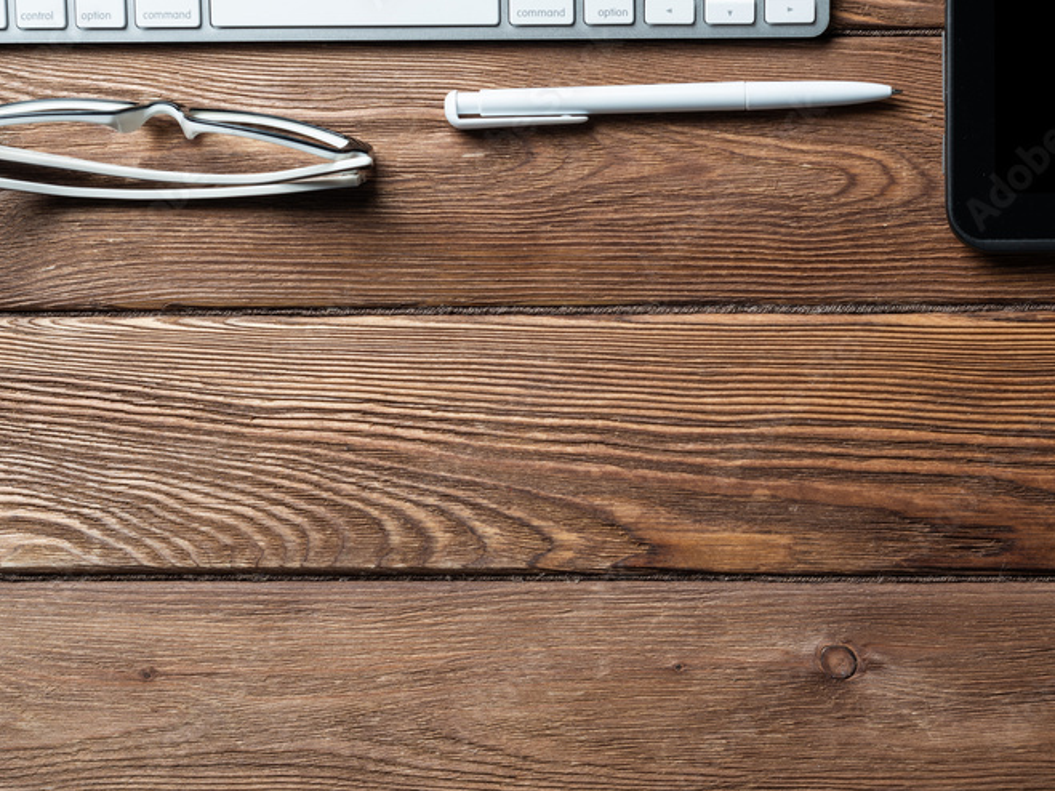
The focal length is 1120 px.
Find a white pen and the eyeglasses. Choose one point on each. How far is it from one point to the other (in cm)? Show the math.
White pen: at (645, 100), depth ≈ 36.0 cm
Eyeglasses: at (133, 117), depth ≈ 35.0 cm
Offset in the image plane ≈ 16.0 cm
Depth offset = 36.0 - 35.0 = 1.0 cm
Straight-line distance = √(offset in the image plane² + depth offset²) = √(16.0² + 1.0²) = 16.0 cm
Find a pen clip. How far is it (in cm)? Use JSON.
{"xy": [503, 120], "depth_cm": 36.2}
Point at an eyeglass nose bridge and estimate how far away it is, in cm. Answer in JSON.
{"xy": [151, 114], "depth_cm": 35.2}
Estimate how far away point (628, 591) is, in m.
0.375
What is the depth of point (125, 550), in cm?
37.5
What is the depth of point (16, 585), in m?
0.377
